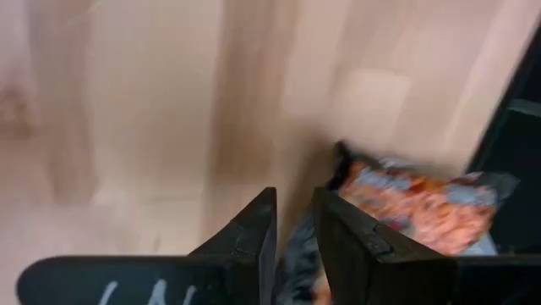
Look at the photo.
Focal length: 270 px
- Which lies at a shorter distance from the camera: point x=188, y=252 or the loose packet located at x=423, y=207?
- The closer one is point x=188, y=252.
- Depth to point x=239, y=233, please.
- Close to 6.8 cm.
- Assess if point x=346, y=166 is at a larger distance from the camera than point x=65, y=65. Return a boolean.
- True
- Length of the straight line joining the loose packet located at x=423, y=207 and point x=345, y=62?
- About 8.1 cm.
